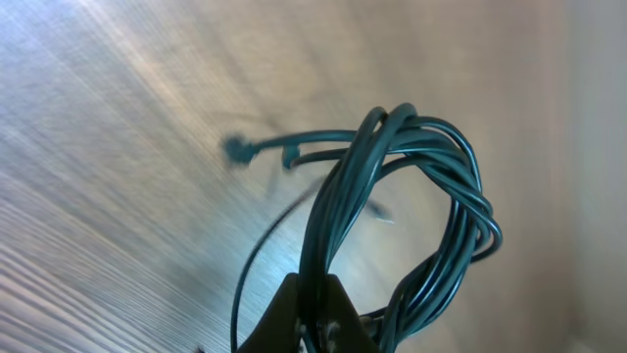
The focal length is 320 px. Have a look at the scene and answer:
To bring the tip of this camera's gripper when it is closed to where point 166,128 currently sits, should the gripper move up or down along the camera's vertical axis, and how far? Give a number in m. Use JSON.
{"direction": "up", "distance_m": 0.065}

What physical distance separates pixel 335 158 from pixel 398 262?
16.0 cm

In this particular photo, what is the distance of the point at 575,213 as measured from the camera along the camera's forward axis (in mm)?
524

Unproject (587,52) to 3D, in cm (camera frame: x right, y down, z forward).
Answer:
(31.0, -14.2, 35.7)

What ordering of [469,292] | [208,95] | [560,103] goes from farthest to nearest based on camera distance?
[469,292] → [560,103] → [208,95]

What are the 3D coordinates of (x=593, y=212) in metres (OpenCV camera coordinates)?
(0.443, 0.055, 0.498)

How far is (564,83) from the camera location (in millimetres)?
392

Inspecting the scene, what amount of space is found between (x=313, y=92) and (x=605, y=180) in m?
0.468

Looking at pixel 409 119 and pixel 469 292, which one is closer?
pixel 409 119

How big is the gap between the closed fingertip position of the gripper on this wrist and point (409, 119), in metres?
0.065

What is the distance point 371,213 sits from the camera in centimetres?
31.2

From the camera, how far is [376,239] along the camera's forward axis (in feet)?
1.076

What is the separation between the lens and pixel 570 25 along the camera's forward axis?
1.148 feet

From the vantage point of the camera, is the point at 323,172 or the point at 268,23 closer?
the point at 268,23

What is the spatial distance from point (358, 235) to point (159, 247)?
0.177m

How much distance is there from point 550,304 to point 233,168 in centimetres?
70.2

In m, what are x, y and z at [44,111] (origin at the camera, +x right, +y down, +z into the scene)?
(-0.148, -0.036, 0.172)

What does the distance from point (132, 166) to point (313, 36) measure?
0.493 feet

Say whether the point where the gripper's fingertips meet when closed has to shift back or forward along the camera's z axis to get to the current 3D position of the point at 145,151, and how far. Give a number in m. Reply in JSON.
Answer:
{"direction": "forward", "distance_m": 0.106}

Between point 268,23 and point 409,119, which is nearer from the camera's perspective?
point 409,119

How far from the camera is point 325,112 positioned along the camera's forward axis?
9.93 inches

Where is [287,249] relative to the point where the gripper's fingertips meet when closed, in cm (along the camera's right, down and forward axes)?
(-2.2, 2.9, 18.4)

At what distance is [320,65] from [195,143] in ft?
0.352

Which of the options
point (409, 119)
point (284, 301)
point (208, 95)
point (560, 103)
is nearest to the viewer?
point (284, 301)

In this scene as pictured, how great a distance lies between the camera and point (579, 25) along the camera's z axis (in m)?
0.344

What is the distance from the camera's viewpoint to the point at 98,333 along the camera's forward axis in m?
0.226

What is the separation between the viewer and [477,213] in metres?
0.128
